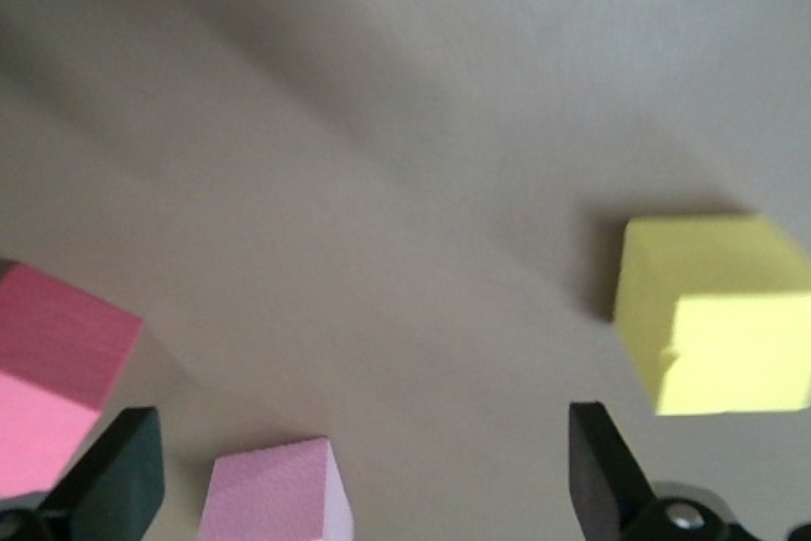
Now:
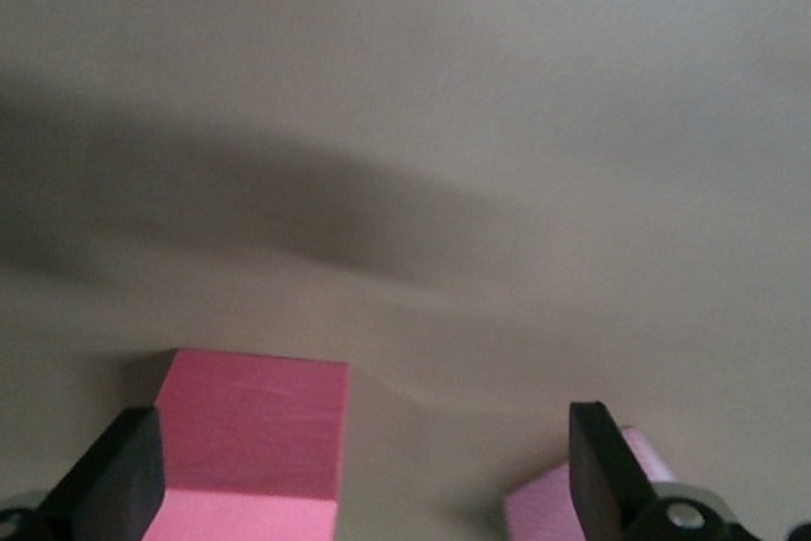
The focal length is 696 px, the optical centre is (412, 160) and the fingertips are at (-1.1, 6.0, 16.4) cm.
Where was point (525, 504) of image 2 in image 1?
[229, 466]
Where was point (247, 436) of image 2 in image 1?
[51, 347]
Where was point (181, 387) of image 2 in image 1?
[11, 293]
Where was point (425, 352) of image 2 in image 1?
[204, 333]
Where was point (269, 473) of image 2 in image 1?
[57, 378]
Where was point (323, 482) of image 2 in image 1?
[94, 397]
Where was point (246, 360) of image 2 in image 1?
[65, 289]
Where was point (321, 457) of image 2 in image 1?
[99, 379]
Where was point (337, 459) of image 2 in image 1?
[111, 385]
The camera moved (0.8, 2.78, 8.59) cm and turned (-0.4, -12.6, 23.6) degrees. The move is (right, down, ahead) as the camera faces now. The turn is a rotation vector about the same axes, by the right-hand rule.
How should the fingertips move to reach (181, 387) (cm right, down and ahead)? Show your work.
In image 1: (11, 293)
Lens distortion: small
Without the rotation = (11, 293) rotated by (0.4, 12.6, -23.6) degrees = (267, 385)
Parallax in x = 267 - 181 = 86 px
Pixels from centre = 267 - 412 = -145 px
Depth = (focal length * move right - pixels from centre * move ahead) / parallax = (696 * 0.8 - (-145) * 8.59) / 86 = (556.8 - (-1245.55)) / 86 = 1802.35 / 86 = 21.0 cm
Right of the camera = (x - centre x) * depth / focal length = (181 - 412) * 21.0 / 696 = -7.0 cm
Down from the camera = (y - centre y) * depth / focal length = (387 - 160) * 21.0 / 696 = 6.8 cm
Offset = (right, down, depth) - fingertips = (-7.0, 6.8, 21.0) - (-1.1, 6.0, 16.4) = (-5.9, 0.8, 4.6) cm
Between the fingers? no
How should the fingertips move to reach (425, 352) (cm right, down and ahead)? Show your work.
In image 1: (204, 333)
Lens distortion: small, but the shift is too small to rely on once the turn is undone
Estimated depth ≈ 23.8 cm
Right of the camera = (x - centre x) * depth / focal length = (425 - 412) * 23.8 / 696 = 0.4 cm
Down from the camera = (y - centre y) * depth / focal length = (352 - 160) * 23.8 / 696 = 6.6 cm
Offset = (right, down, depth) - fingertips = (0.4, 6.6, 23.8) - (-1.1, 6.0, 16.4) = (1.5, 0.6, 7.4) cm
Between the fingers? no
